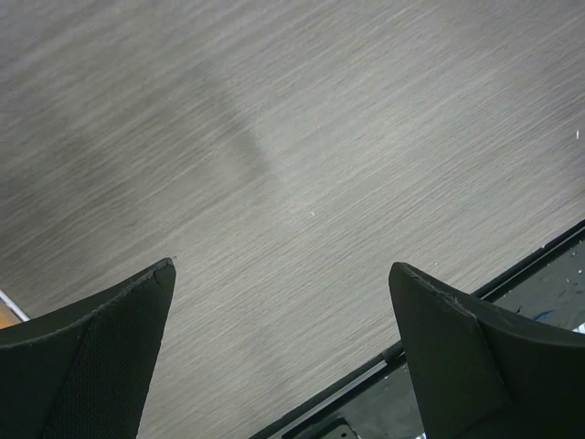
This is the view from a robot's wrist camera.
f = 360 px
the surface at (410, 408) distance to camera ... 40.6 centimeters.
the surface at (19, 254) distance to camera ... 26.8 centimeters.
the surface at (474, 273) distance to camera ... 37.7 centimeters.
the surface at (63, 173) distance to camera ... 26.0 centimeters.
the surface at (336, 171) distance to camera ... 30.9 centimeters.
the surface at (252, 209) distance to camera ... 30.1 centimeters.
